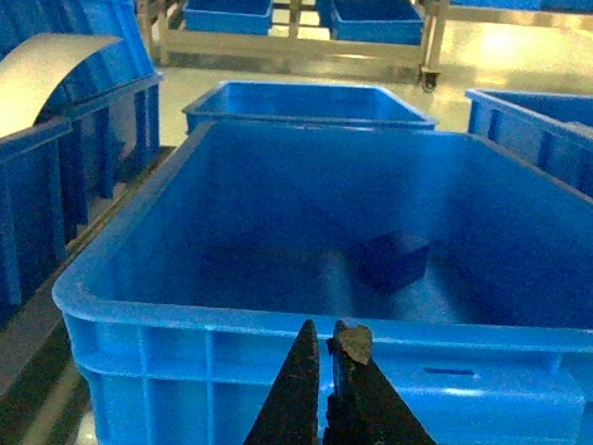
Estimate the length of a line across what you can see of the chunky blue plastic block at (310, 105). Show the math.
True span: about 33.5 cm
Edges: (186, 106), (411, 105)
Apparent span = sqrt((411 - 186)^2 + (106 - 105)^2) = 225 px
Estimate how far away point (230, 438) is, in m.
0.22
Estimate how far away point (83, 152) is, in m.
0.63
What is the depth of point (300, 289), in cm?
55.1
